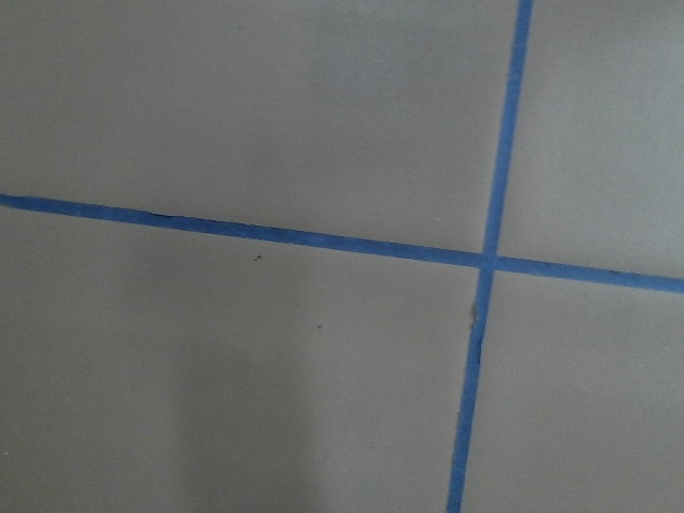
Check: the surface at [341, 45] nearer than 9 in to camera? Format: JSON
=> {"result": false}
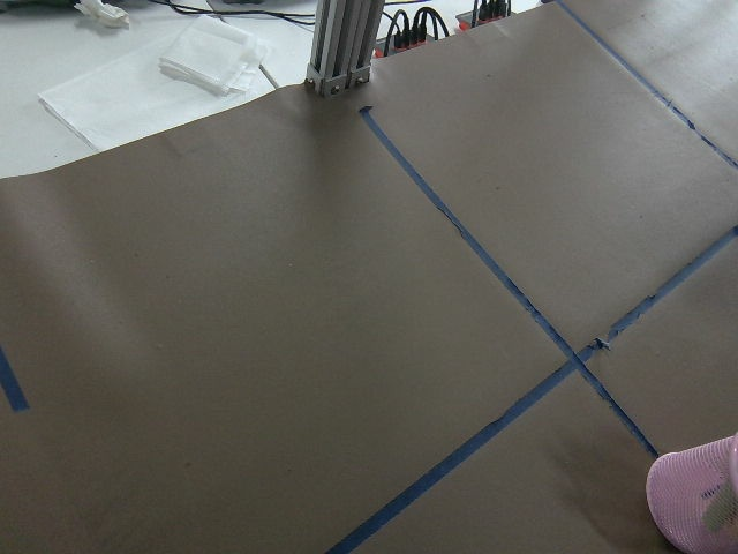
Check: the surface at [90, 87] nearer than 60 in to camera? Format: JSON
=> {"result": true}
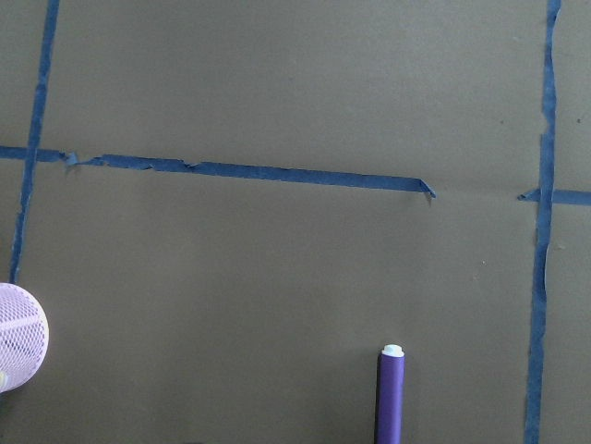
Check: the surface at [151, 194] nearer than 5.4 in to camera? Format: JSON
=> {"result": false}
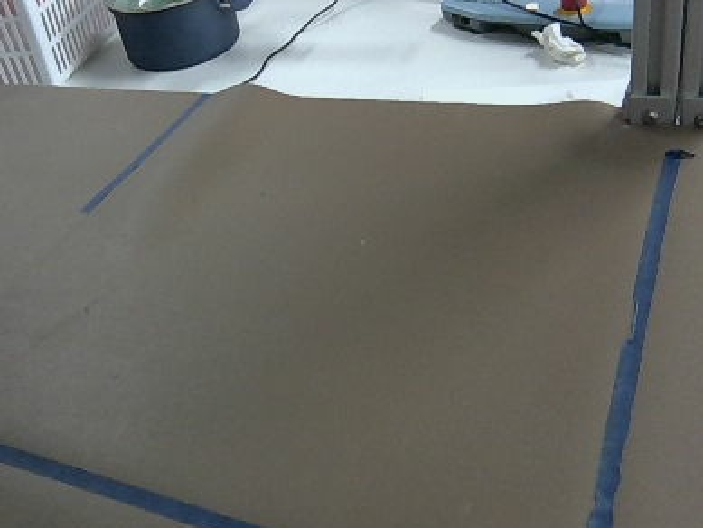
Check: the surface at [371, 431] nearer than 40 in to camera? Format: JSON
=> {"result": true}
